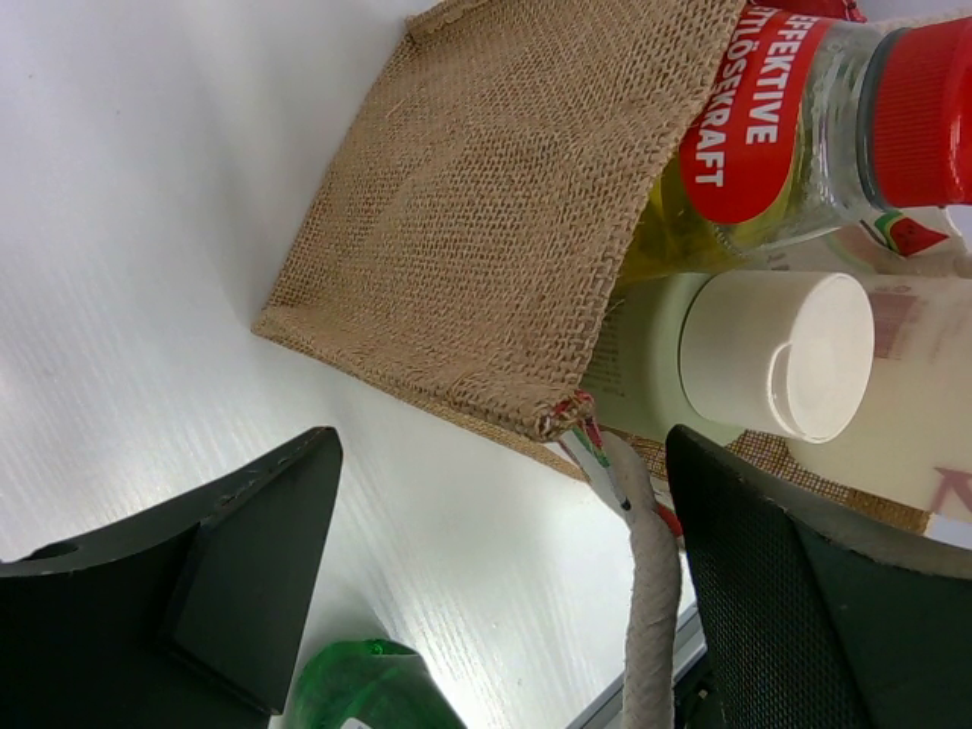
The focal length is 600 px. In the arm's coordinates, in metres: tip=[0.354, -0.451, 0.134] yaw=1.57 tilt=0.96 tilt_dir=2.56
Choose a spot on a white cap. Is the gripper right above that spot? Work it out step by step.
White cap: at (778, 345)
Where the gripper would land: (497, 441)
Gap right in the image ≈ 0.059 m
Gap up in the image ≈ 0.023 m
Image right, in the arm's axes = (cos(yaw), sin(yaw)) = (cos(1.57), sin(1.57)) = (0.001, 1.000)
Image up, in the arm's axes = (-sin(yaw), cos(yaw)) = (-1.000, 0.001)
Move = gap right * image right + gap up * image up = 0.059 * (0.001, 1.000) + 0.023 * (-1.000, 0.001) = (-0.023, 0.059) m
Goal = tip + move = (0.354, -0.451) + (-0.023, 0.059) = (0.331, -0.392) m
Distance to move = sqrt((-0.023)^2 + 0.059^2) = 0.063 m
Lined up (within 0.02 m)? 0.063 >= 0.02, so no
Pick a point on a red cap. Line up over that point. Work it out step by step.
Red cap: at (922, 107)
Where the gripper would land: (497, 441)
Gap right in the image ≈ 0.029 m
Gap up in the image ≈ 0.067 m
Image right, in the arm's axes = (cos(yaw), sin(yaw)) = (cos(1.57), sin(1.57)) = (0.001, 1.000)
Image up, in the arm's axes = (-sin(yaw), cos(yaw)) = (-1.000, 0.001)
Move = gap right * image right + gap up * image up = 0.029 * (0.001, 1.000) + 0.067 * (-1.000, 0.001) = (-0.067, 0.029) m
Goal = tip + move = (0.354, -0.451) + (-0.067, 0.029) = (0.287, -0.422) m
Distance to move = sqrt((-0.067)^2 + 0.029^2) = 0.073 m
Lined up before moving (within 0.02 m)? 0.073 >= 0.02, so no
